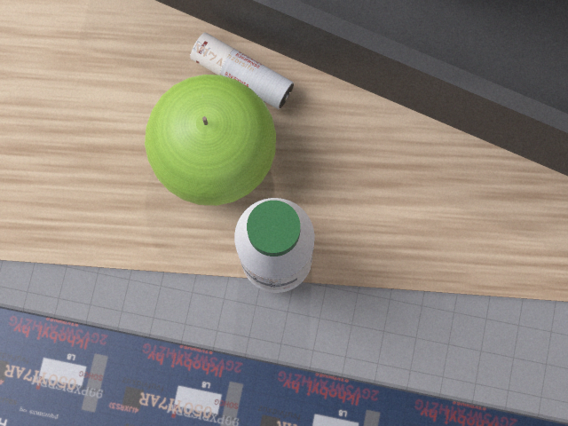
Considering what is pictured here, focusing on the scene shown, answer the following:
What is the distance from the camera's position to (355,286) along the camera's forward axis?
0.677m

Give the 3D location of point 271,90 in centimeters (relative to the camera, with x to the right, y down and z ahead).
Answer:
(-0.9, -8.1, 68.2)

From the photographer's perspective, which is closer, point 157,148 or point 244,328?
point 157,148

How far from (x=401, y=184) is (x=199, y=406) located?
65.7 centimetres

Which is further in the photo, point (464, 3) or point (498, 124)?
point (464, 3)

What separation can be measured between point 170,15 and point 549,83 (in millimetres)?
264

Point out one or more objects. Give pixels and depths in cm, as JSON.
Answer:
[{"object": "battery", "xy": [241, 69], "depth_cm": 68.4}]

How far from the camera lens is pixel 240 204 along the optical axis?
0.687 metres

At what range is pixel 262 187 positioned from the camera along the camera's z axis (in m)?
0.689

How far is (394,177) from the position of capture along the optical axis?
690 mm

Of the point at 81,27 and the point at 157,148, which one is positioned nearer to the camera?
the point at 157,148

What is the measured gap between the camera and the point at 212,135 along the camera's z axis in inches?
24.32

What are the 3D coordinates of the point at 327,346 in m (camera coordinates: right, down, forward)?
(0.028, 0.087, 0.670)

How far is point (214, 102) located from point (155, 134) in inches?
1.64

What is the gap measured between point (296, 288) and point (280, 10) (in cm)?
18.1

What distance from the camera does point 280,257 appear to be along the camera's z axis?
1.922 feet

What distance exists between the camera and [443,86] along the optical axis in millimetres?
634

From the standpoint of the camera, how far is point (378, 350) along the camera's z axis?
2.196 ft
